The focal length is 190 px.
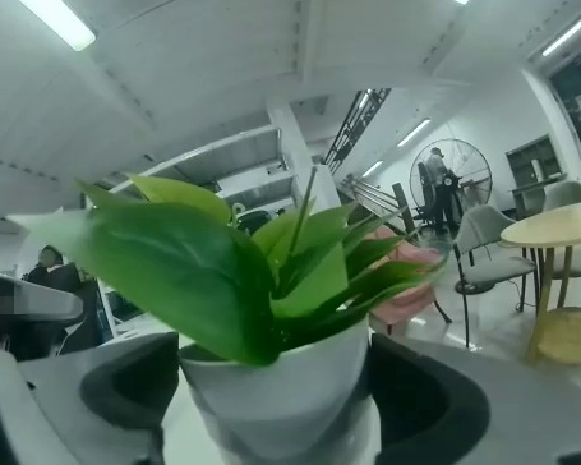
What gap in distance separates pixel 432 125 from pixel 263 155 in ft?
13.36

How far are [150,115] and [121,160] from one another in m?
0.80

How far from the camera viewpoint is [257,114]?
230.4 cm

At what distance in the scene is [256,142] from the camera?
1521 mm

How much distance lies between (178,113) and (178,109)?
67mm

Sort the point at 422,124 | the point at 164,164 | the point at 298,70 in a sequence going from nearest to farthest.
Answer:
the point at 164,164 < the point at 298,70 < the point at 422,124

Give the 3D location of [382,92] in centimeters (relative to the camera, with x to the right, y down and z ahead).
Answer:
(188.4, -281.1, 326.4)

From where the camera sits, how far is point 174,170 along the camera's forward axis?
1424 mm

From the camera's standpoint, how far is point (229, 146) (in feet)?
4.72

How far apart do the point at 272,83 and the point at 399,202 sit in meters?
3.32

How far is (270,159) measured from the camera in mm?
1926

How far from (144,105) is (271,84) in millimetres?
1460

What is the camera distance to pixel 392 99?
3003 millimetres

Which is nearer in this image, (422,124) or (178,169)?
(178,169)

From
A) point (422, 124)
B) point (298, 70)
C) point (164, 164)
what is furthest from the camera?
point (422, 124)

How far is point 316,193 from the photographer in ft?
5.80

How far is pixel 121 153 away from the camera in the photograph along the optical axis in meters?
1.94

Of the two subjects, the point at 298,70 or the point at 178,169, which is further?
the point at 298,70

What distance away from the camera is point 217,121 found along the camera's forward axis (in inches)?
79.70

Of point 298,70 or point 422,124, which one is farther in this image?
point 422,124

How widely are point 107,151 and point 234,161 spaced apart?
6.355 feet

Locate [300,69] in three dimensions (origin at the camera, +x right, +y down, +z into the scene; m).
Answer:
(0.149, -1.825, 1.812)

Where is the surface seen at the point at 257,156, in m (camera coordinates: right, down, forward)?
(-0.312, -0.738, 1.776)
